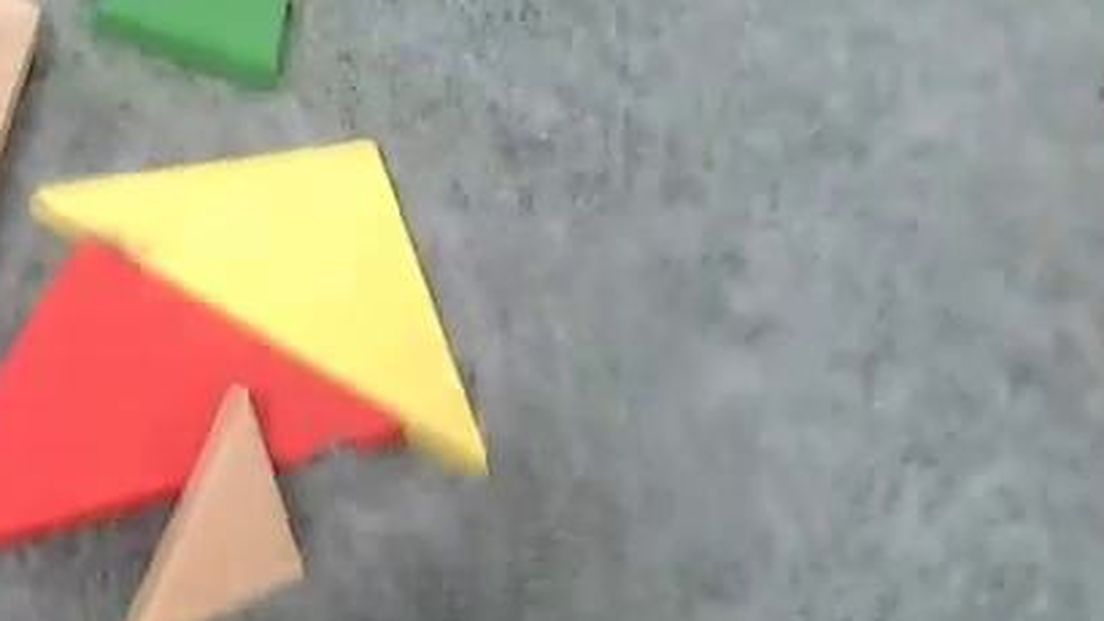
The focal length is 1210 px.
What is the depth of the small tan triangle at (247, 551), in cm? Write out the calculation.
Real size ≈ 2.5 cm
Edge pixels: (170, 516), (300, 575)
Apparent size = √((300 − 170)² + (575 − 516)²) = 143 px
Depth = focal length × real size ÷ apparent size = 1210 × 2.5 ÷ 143 = 21.2 cm
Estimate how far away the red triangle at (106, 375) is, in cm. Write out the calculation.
Real size ≈ 4.8 cm
Edge pixels: (73, 252), (142, 505)
Apparent size = √((142 − 73)² + (505 − 252)²) = 262 px
Depth = focal length × real size ÷ apparent size = 1210 × 4.8 ÷ 262 = 22.2 cm
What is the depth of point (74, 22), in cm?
23.6
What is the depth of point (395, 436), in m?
0.235
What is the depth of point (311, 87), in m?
0.252
